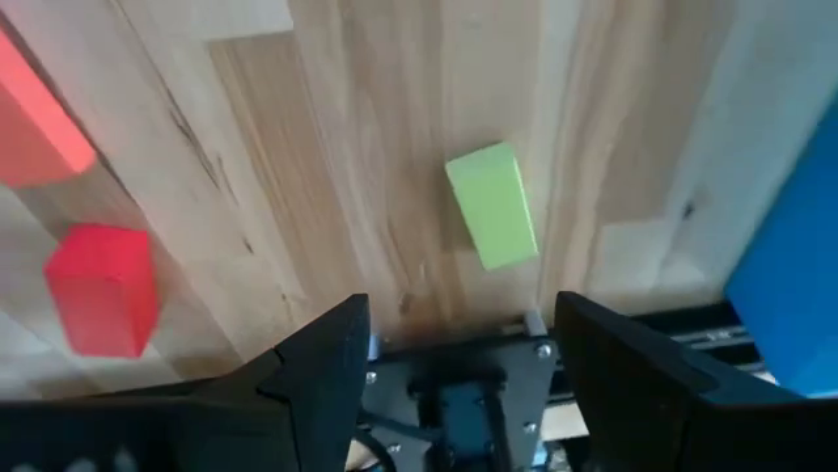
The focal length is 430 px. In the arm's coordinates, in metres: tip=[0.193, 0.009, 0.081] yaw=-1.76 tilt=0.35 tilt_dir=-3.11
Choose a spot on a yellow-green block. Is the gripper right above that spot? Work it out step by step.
Yellow-green block: pixel (485, 175)
Where the gripper would land: (434, 132)
Gap right in the picture ≈ 0.023 m
Gap up in the picture ≈ -0.017 m
Picture right, in the arm's axes = (cos(yaw), sin(yaw)) = (cos(-1.76), sin(-1.76)) = (-0.188, -0.982)
Picture up, in the arm's axes = (-sin(yaw), cos(yaw)) = (0.982, -0.188)
Move = gap right × picture right + gap up × picture up = 0.023 × (-0.188, -0.982) + (-0.017) × (0.982, -0.188) = (-0.021, -0.019) m
Target = tip + move = (0.193, 0.009) + (-0.021, -0.019) = (0.172, -0.010) m
Length of the move = √((-0.021)² + (-0.019)²) = 0.028 m
Lined up (within 0.02 m)? 0.028 ≥ 0.02, so no
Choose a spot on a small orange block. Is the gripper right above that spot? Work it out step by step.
Small orange block: pixel (47, 152)
Where the gripper would land: (434, 132)
Gap right in the picture ≈ -0.143 m
Gap up in the picture ≈ 0.009 m (measured parallel to the ground, though from here the point appears below the landing spot)
Picture right, in the arm's axes = (cos(yaw), sin(yaw)) = (cos(-1.76), sin(-1.76)) = (-0.188, -0.982)
Picture up, in the arm's axes = (-sin(yaw), cos(yaw)) = (0.982, -0.188)
Move = gap right × picture right + gap up × picture up = -0.143 × (-0.188, -0.982) + 0.009 × (0.982, -0.188) = (0.036, 0.139) m
Target = tip + move = (0.193, 0.009) + (0.036, 0.139) = (0.229, 0.148) m
Length of the move = √(0.036² + 0.139²) = 0.144 m
Lined up (within 0.02 m)? 0.144 ≥ 0.02, so no
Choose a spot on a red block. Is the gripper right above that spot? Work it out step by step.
Red block: pixel (97, 270)
Where the gripper would land: (434, 132)
Gap right in the picture ≈ -0.144 m
Gap up in the picture ≈ -0.041 m
Picture right, in the arm's axes = (cos(yaw), sin(yaw)) = (cos(-1.76), sin(-1.76)) = (-0.188, -0.982)
Picture up, in the arm's axes = (-sin(yaw), cos(yaw)) = (0.982, -0.188)
Move = gap right × picture right + gap up × picture up = -0.144 × (-0.188, -0.982) + (-0.041) × (0.982, -0.188) = (-0.013, 0.149) m
Target = tip + move = (0.193, 0.009) + (-0.013, 0.149) = (0.180, 0.158) m
Length of the move = √((-0.013)² + 0.149²) = 0.150 m
Lined up (within 0.02 m)? 0.150 ≥ 0.02, so no
